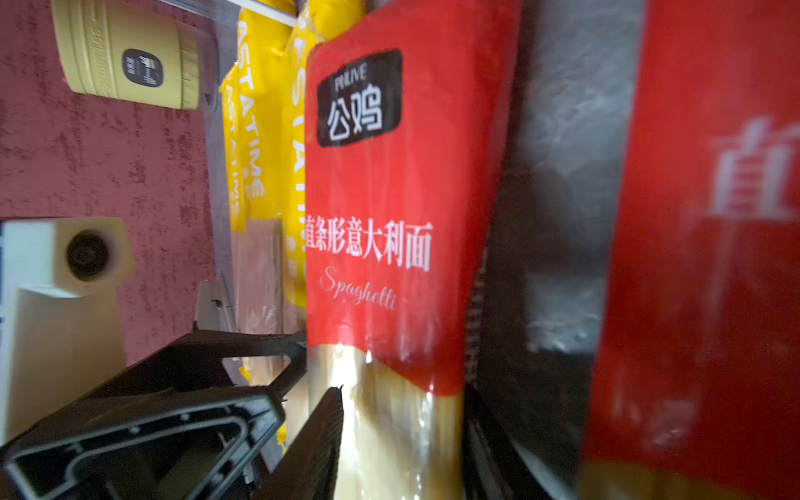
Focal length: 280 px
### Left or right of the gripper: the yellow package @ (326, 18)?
left

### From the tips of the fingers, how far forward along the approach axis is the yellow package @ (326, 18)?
about 9 cm

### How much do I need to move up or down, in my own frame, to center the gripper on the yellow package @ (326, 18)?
up 12 cm

